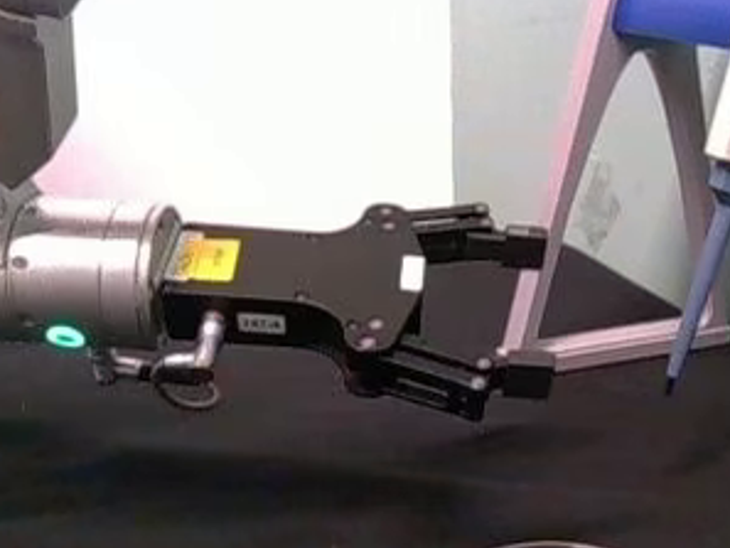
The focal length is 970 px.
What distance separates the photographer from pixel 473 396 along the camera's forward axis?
343 mm

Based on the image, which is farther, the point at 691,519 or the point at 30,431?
the point at 30,431

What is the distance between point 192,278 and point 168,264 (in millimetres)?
13

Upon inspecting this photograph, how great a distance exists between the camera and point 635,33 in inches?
20.61

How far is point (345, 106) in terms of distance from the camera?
1.087 metres

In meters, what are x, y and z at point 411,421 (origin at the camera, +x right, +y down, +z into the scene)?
(0.026, 0.082, 0.538)

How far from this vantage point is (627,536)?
0.416 metres

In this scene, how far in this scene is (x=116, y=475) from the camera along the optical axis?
1.642ft

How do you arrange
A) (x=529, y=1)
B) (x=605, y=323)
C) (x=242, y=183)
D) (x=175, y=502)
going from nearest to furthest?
(x=175, y=502), (x=605, y=323), (x=529, y=1), (x=242, y=183)

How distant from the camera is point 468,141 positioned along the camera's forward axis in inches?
42.00

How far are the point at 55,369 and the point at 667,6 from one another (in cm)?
42.4

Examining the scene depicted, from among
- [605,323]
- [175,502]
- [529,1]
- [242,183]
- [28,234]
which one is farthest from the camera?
[242,183]

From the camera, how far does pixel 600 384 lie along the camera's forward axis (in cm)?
57.3

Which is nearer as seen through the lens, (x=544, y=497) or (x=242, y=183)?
(x=544, y=497)

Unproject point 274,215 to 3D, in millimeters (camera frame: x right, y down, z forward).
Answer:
(-96, -62, 1114)

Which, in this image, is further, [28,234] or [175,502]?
[175,502]

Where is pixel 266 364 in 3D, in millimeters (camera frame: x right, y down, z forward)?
(-61, 58, 626)

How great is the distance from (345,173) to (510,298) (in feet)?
1.378

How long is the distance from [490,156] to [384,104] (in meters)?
0.144

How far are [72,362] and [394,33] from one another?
56.9 cm

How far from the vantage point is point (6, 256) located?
373mm

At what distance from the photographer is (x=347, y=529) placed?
43.7 centimetres

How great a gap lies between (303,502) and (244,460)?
57 mm
